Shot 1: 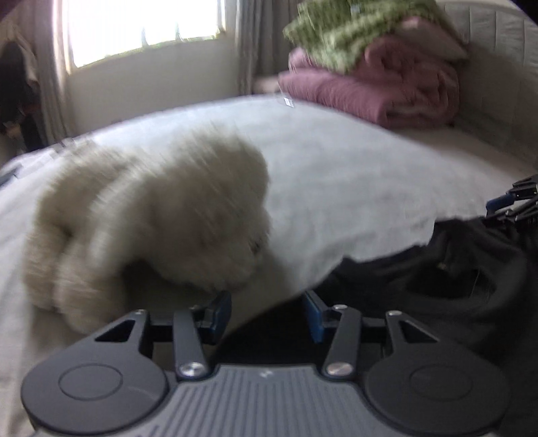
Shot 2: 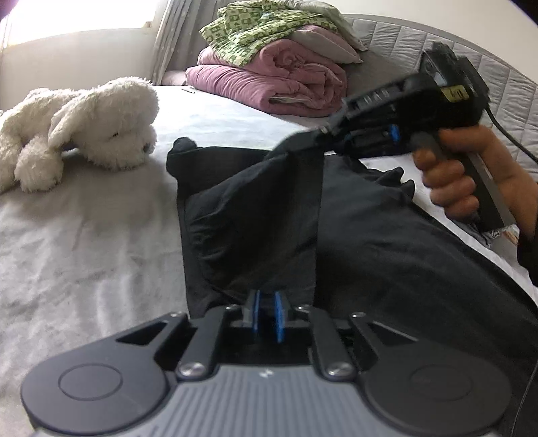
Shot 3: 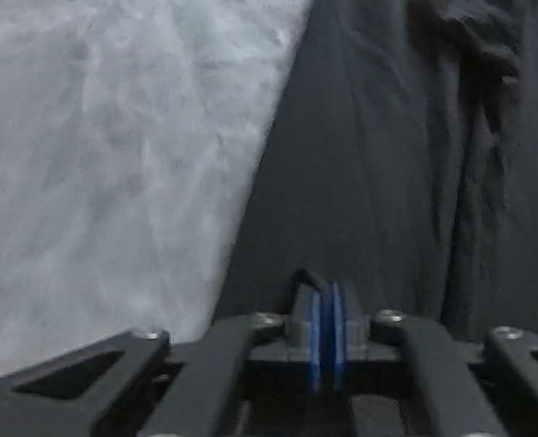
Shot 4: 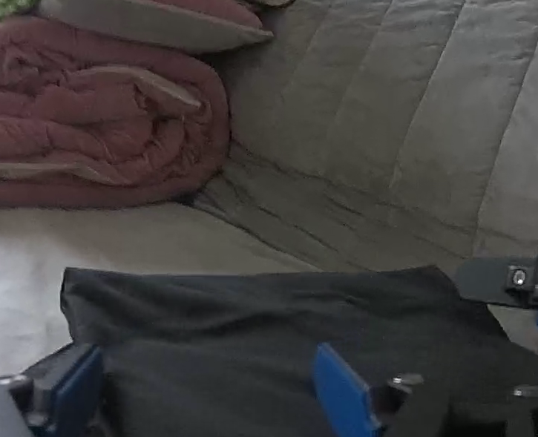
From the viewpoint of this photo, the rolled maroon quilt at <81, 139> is 86.8 cm away.
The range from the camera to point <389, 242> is 70.2 cm.
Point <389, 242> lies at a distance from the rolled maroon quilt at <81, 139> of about 51.5 cm.
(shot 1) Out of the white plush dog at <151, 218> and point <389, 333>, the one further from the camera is the white plush dog at <151, 218>.
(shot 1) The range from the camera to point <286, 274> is 22.0 cm.
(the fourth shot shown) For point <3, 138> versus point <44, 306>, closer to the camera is point <44, 306>.
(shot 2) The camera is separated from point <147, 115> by 26.9 cm.
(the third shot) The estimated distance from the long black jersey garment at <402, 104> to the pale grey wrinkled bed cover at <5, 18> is 17.6 cm.
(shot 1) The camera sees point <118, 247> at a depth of 13.5 cm.
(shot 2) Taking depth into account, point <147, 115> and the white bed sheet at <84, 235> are 18.3 cm apart.
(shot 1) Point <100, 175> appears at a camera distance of 18.7 cm.
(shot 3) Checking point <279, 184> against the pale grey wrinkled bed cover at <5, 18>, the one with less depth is the pale grey wrinkled bed cover at <5, 18>.
